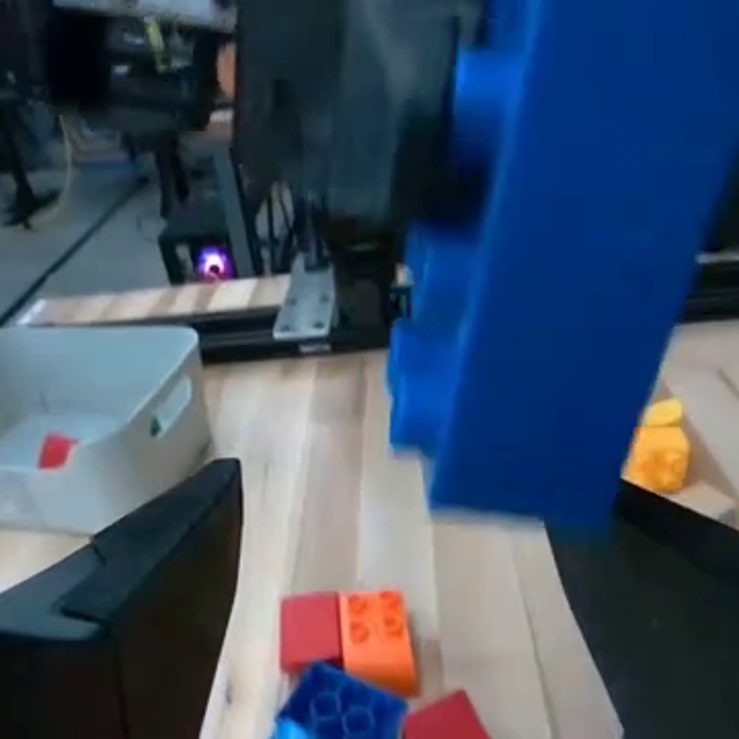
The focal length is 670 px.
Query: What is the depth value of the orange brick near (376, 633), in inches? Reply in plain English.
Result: The camera sees the orange brick near (376, 633) at a depth of 12.3 in.
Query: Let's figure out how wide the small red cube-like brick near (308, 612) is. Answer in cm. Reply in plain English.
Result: The small red cube-like brick near (308, 612) has a width of 2.8 cm.
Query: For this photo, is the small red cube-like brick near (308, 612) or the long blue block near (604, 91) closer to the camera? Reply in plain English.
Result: In the depth comparison of the small red cube-like brick near (308, 612) and the long blue block near (604, 91), the closer one is the long blue block.
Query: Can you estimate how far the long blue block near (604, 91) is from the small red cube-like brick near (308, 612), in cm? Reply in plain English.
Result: Straight-line distance, the small red cube-like brick near (308, 612) to the long blue block near (604, 91): 30.9 cm.
